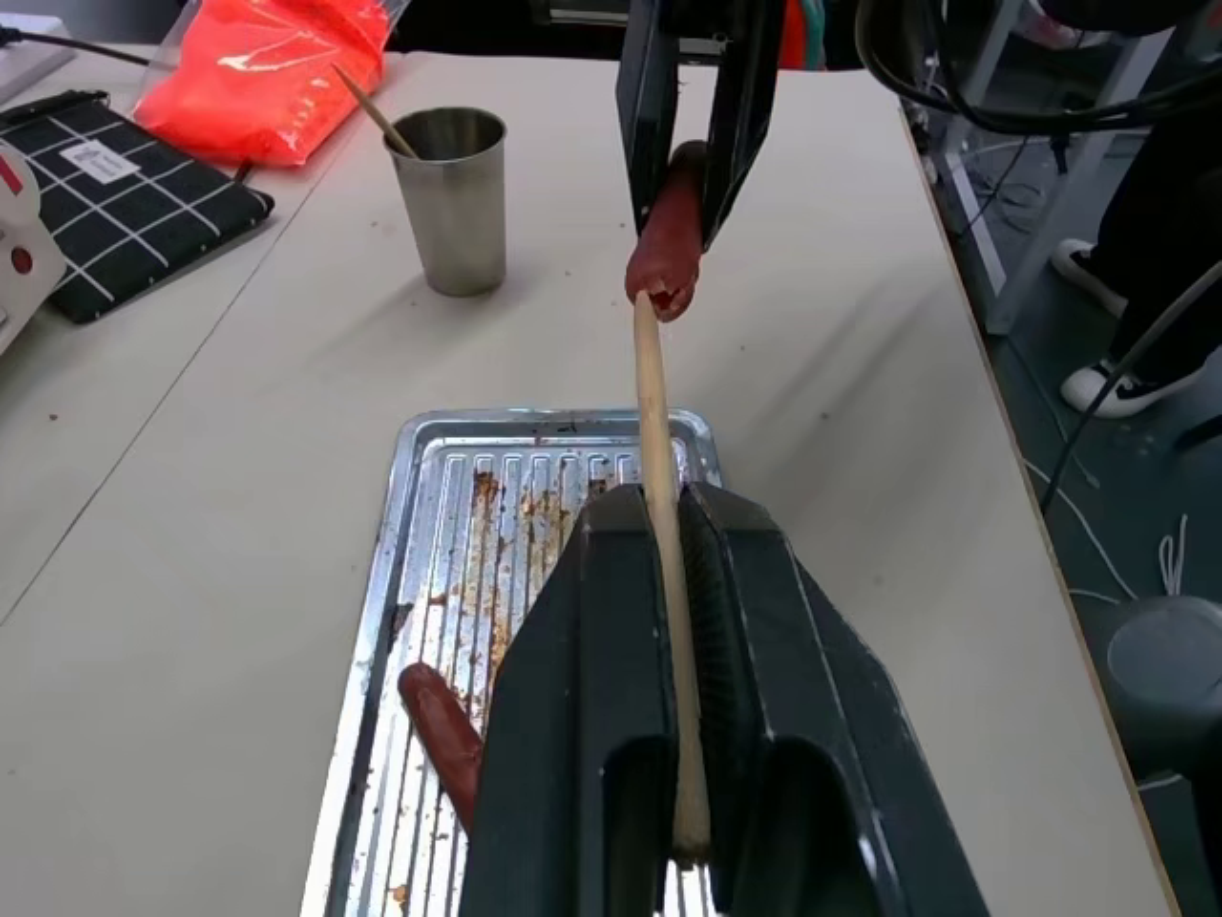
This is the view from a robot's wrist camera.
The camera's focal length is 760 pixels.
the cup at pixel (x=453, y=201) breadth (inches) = 1.9
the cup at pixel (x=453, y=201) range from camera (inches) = 14.7
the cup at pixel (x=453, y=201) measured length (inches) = 3.8
